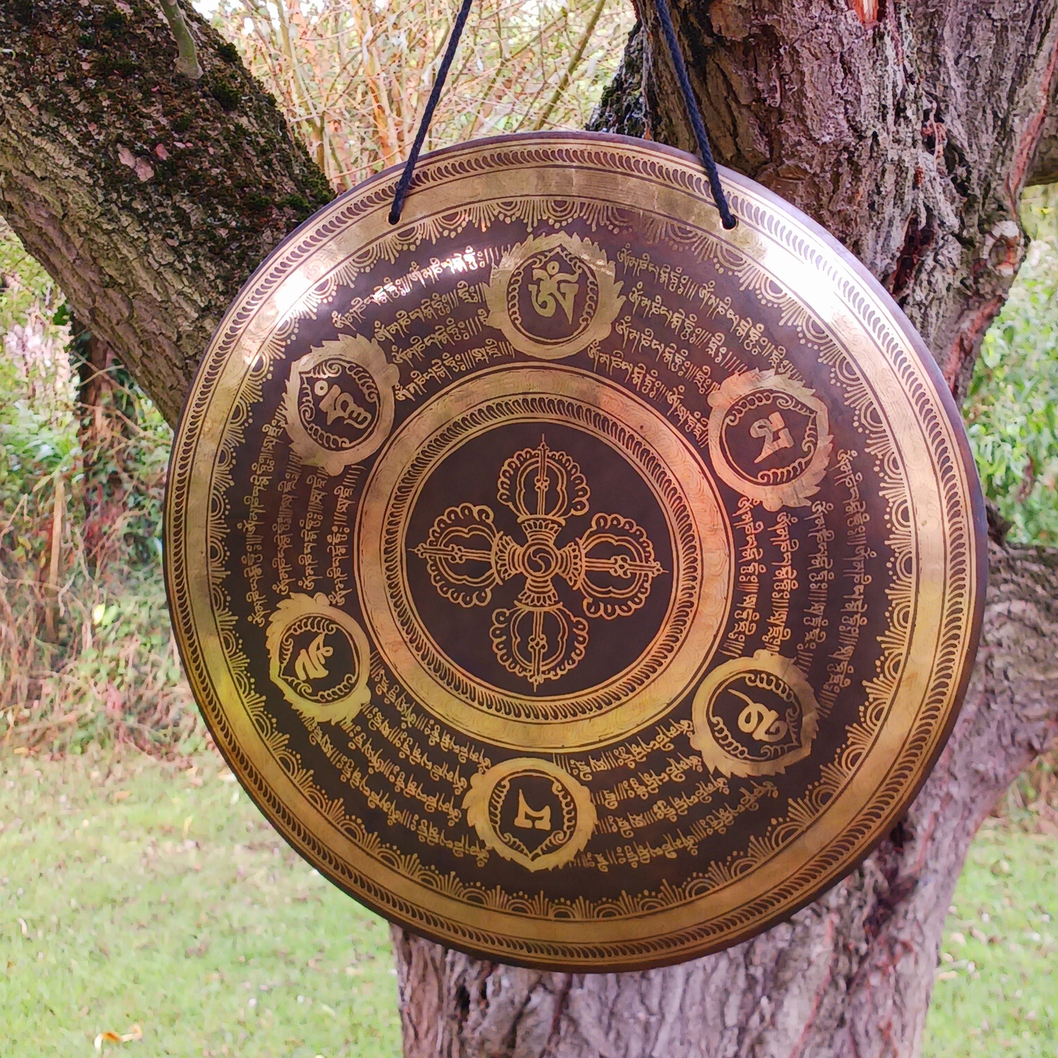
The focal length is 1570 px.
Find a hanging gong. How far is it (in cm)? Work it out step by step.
Pixel: (572, 552)
Opposite edges: (344, 197), (801, 901)
Apparent span = √((801 − 344)² + (901 − 197)²) = 839 px
Physical span ≈ 50.0 cm
Depth = focal length × physical span / apparent span = 1570 × 50.0 / 839 = 93.6 cm
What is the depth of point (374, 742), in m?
0.967
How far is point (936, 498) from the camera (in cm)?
88.9
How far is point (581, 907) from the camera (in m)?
0.940
